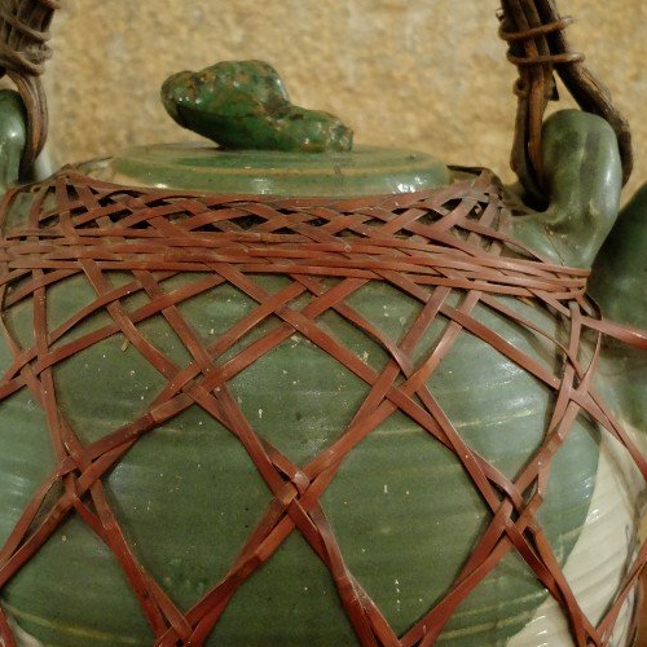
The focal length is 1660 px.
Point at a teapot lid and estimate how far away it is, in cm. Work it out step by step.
Pixel: (262, 144)
Edges: (91, 162), (448, 172)
Apparent size = √((448 − 91)² + (172 − 162)²) = 357 px
Physical size ≈ 10.8 cm
Distance = focal length × physical size / apparent size = 1660 × 10.8 / 357 = 50.2 cm
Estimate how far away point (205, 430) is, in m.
0.437
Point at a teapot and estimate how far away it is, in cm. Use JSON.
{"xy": [290, 440], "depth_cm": 43.6}
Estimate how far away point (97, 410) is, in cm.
44.7
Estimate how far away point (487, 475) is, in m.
0.445
